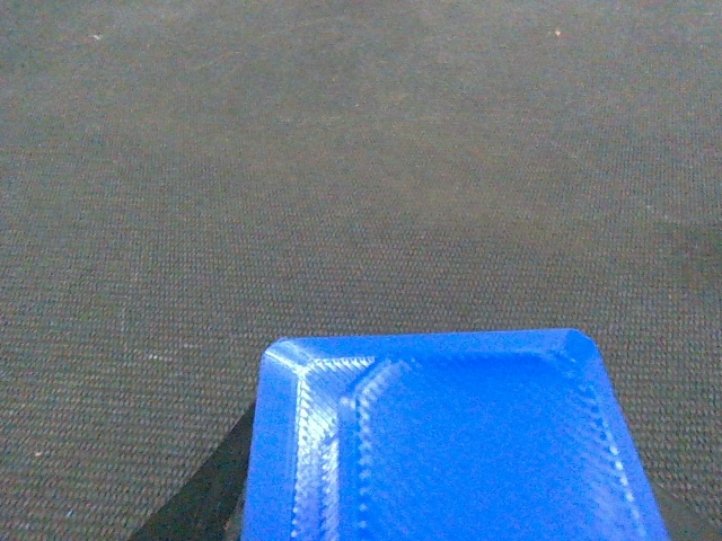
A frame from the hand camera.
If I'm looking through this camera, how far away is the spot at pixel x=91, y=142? Roughly 20.0 centimetres
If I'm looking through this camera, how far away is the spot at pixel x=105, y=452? Roughly 11.8 centimetres
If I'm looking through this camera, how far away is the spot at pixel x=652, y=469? Roughly 11.2 centimetres
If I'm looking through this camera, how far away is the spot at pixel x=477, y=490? Roughly 5.8 centimetres
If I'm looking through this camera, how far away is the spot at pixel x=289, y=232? Roughly 16.3 centimetres
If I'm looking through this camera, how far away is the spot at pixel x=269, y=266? Roughly 15.4 centimetres
